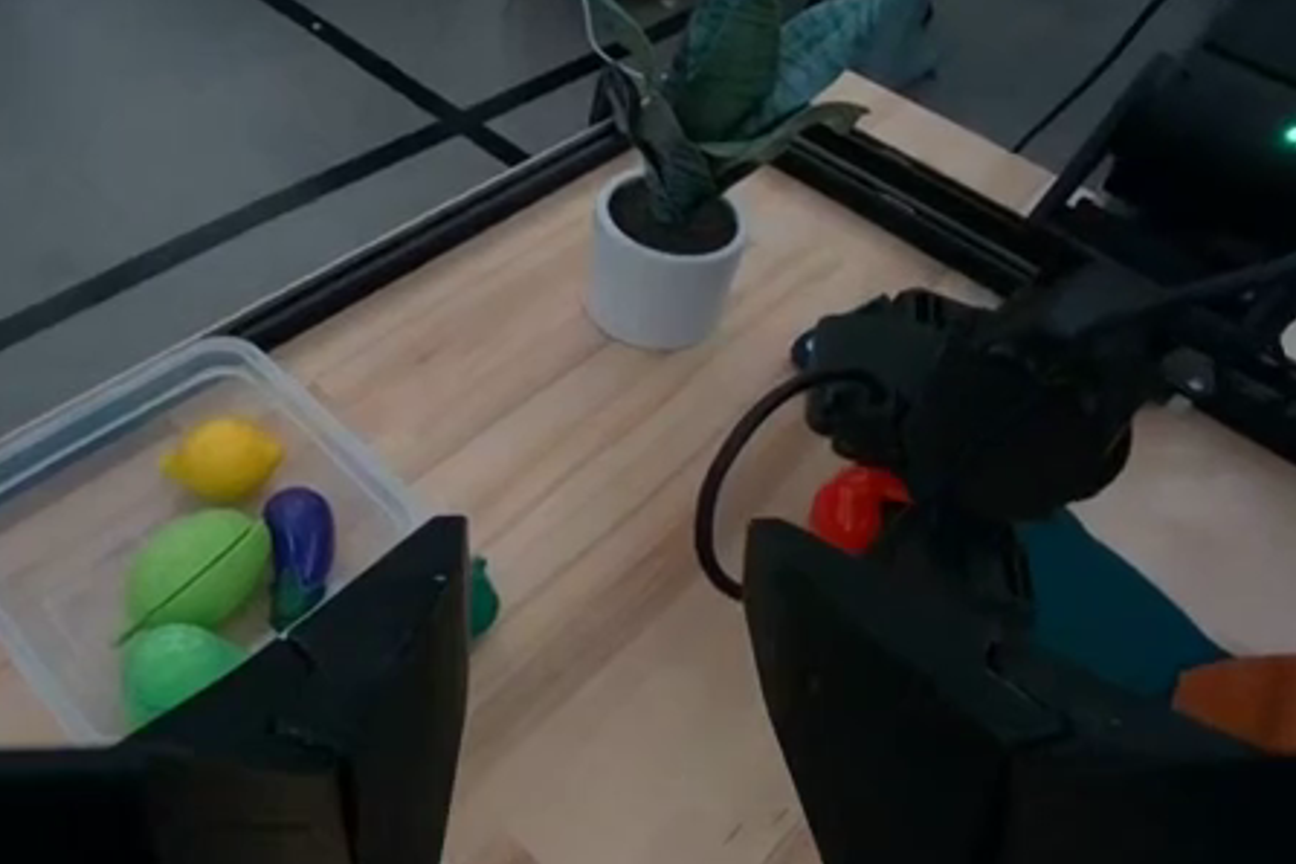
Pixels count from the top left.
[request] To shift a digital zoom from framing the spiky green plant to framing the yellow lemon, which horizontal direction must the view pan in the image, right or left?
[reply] left
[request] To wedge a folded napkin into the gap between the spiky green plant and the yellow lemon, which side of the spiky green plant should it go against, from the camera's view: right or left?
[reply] left
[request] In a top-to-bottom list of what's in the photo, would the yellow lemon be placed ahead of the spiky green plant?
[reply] no
